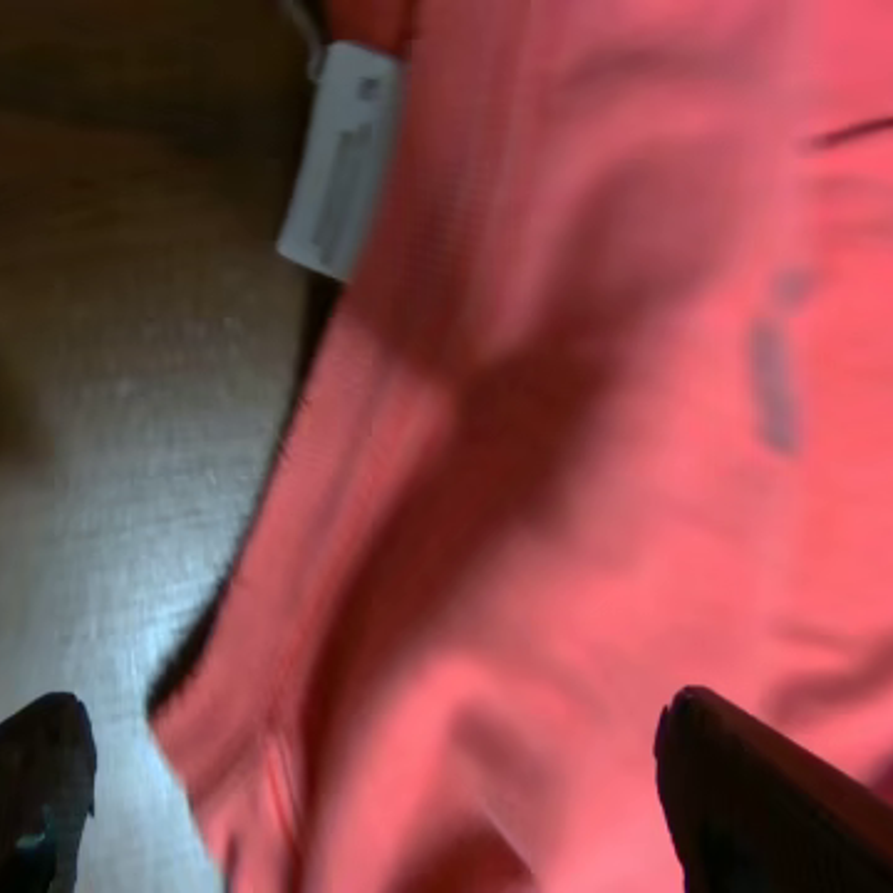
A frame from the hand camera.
- Would you need to slide right to line up with the red fabric @ (728, 435)?
= Yes.
- find the forward offset of the red fabric @ (728, 435) from the fingertips along the tool axis
[millimetres] Number only.
= 77
